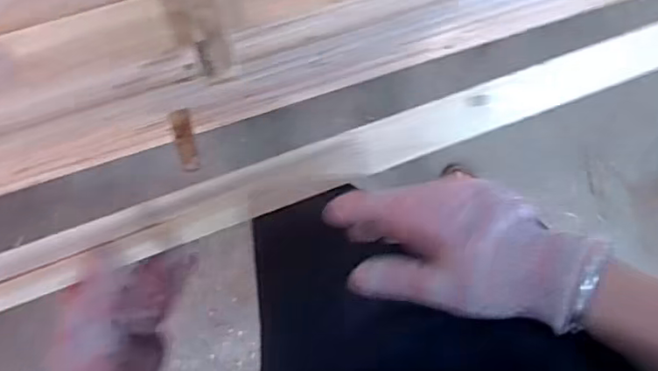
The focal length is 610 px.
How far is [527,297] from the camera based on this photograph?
0.352 m

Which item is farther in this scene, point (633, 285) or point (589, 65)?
point (589, 65)

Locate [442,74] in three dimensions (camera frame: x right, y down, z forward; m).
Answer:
(0.242, -0.236, 1.298)

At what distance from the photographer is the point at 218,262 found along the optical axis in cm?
124.1

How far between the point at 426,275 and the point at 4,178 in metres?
0.777

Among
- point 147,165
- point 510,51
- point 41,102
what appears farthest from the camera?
point 510,51

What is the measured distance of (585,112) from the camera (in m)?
1.339

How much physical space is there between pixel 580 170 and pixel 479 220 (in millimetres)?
1095

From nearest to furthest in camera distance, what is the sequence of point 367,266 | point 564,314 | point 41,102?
point 564,314 → point 367,266 → point 41,102

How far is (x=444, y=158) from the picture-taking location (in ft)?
4.191

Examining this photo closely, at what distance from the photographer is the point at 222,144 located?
117.7cm

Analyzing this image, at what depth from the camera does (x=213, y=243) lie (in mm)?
1236

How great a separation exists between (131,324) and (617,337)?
0.331 meters

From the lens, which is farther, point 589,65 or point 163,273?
point 589,65

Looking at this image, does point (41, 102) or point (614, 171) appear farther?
point (614, 171)

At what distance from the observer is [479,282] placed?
357mm

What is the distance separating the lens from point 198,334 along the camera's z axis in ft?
4.068

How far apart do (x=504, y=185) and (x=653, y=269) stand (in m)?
0.384

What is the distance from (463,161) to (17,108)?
100.8 centimetres

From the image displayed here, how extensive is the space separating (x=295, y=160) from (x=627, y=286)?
0.825 feet

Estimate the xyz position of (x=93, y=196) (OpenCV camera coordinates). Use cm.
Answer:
(-44.9, 2.1, 116.0)

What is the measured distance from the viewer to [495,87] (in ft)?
1.724

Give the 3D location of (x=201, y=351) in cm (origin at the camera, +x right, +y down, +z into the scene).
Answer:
(-26.1, 34.0, 124.7)
